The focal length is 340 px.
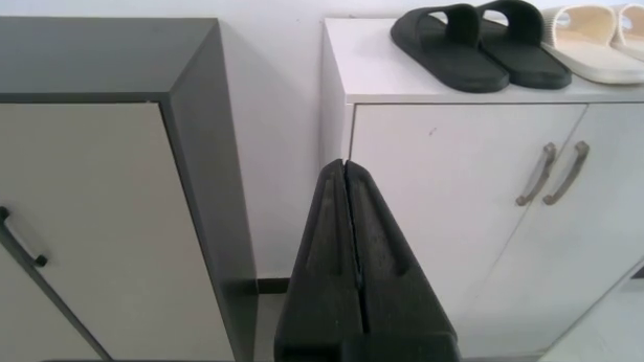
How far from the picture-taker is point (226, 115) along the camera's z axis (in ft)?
1.736

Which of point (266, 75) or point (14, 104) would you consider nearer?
point (14, 104)

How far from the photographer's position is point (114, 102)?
11.52 inches

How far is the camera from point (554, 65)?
12.93 inches

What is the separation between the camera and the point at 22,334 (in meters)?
0.534

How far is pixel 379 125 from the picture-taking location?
12.48 inches

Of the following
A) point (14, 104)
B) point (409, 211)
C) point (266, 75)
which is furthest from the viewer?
point (266, 75)

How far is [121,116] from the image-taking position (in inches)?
11.70

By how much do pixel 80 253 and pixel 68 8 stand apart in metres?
0.333

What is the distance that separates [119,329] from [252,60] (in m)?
0.481

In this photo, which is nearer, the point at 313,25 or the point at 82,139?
the point at 82,139

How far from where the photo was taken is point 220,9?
1.564ft

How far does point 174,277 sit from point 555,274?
569 mm

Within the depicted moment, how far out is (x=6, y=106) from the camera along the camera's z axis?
0.931ft

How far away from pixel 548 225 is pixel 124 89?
0.510 meters

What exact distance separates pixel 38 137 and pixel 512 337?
2.747 feet

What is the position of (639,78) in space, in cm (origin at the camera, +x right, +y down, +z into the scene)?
(30.9, -10.0, 33.6)

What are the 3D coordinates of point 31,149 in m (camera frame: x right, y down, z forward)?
(-0.271, -0.030, 0.312)

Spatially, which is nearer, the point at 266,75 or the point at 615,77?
the point at 615,77

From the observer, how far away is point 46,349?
0.574m

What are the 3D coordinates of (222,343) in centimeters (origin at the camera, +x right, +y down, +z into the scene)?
(-17.8, 29.2, 59.9)

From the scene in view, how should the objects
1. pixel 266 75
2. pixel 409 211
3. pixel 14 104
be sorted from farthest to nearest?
pixel 266 75, pixel 409 211, pixel 14 104

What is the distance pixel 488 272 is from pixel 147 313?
0.522 meters
